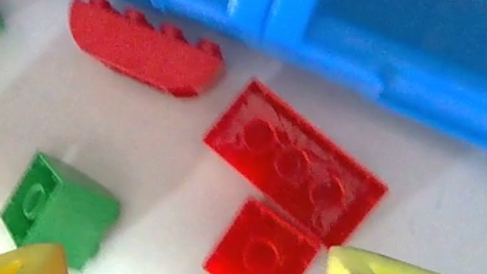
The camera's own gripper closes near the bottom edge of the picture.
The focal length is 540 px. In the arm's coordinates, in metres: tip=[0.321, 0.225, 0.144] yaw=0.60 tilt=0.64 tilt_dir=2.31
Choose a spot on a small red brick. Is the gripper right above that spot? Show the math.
Small red brick: pixel (262, 256)
Where the gripper would land: (226, 219)
Offset right in the picture ~ 0.013 m
Offset up in the picture ~ -0.013 m
Picture right, in the arm's axes = (cos(yaw), sin(yaw)) = (cos(0.60), sin(0.60)) = (0.825, 0.565)
Picture up, in the arm's axes = (-sin(yaw), cos(yaw)) = (-0.565, 0.825)
Move = offset right * picture right + offset up * picture up = 0.013 * (0.825, 0.565) + (-0.013) * (-0.565, 0.825) = (0.018, -0.003) m
Goal = tip + move = (0.321, 0.225) + (0.018, -0.003) = (0.339, 0.222) m
Length of the move = sqrt(0.018**2 + (-0.003)**2) = 0.018 m
Lined up (within 0.02 m)? 0.018 < 0.02, so yes
